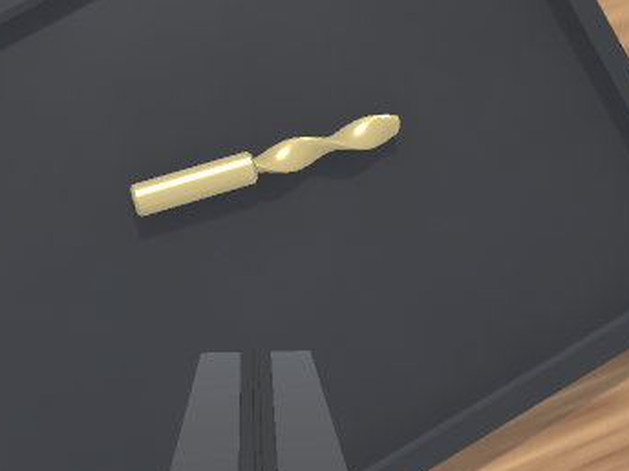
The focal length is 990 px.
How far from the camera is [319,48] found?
0.285m

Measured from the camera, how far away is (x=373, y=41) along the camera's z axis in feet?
0.945

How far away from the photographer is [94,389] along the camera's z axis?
0.268m

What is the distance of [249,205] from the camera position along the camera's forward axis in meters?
0.279

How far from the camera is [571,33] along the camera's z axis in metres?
0.298

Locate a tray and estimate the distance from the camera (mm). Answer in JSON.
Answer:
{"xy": [42, 336], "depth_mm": 266}

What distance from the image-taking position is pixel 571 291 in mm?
293

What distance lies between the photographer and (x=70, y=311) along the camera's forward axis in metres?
0.268
